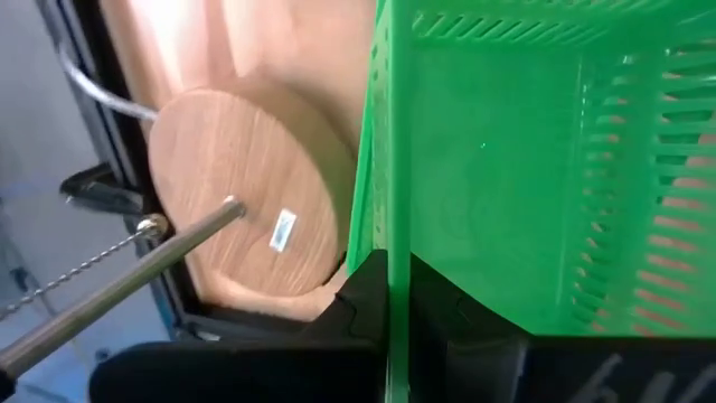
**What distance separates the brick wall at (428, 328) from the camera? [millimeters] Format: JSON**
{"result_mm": null}

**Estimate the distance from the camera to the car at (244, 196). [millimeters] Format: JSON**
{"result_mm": null}

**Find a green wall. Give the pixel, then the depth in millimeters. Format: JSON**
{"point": [491, 168], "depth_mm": 176}

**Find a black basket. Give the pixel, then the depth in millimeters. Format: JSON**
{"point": null, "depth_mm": null}

